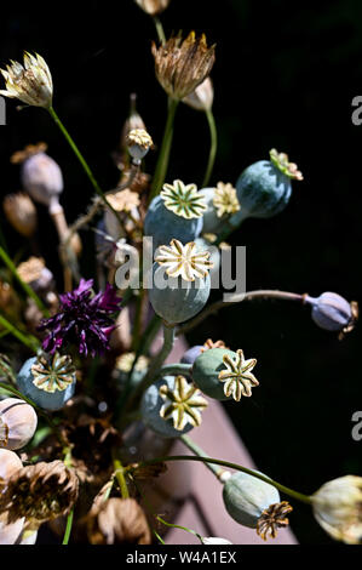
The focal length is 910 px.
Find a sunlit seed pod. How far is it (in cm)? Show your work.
Pixel: (248, 497)
Opposite edges: (223, 489), (277, 502)
Apparent size = √((277 - 223)² + (502 - 489)²) = 56 px
Actual size ≈ 3.1 cm
Depth = focal length × actual size / apparent size = 910 × 3.1 / 56 = 50.4 cm
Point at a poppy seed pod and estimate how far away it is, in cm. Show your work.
Pixel: (172, 406)
Opposite edges: (142, 414), (204, 399)
Apparent size = √((204 - 142)² + (414 - 399)²) = 64 px
Actual size ≈ 3.5 cm
Depth = focal length × actual size / apparent size = 910 × 3.5 / 64 = 49.8 cm
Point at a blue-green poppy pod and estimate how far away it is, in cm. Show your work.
Pixel: (179, 281)
Opposite edges: (173, 324), (187, 244)
Apparent size = √((187 - 173)² + (324 - 244)²) = 81 px
Actual size ≈ 4.3 cm
Depth = focal length × actual size / apparent size = 910 × 4.3 / 81 = 48.3 cm
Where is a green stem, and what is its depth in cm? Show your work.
Pixel: (231, 467)
Opposite edges: (139, 462), (309, 496)
Apparent size = √((309 - 139)² + (496 - 462)²) = 173 px
Actual size ≈ 8.7 cm
Depth = focal length × actual size / apparent size = 910 × 8.7 / 173 = 45.8 cm
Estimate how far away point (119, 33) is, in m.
0.640
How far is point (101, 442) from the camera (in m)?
0.569
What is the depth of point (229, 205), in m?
0.571
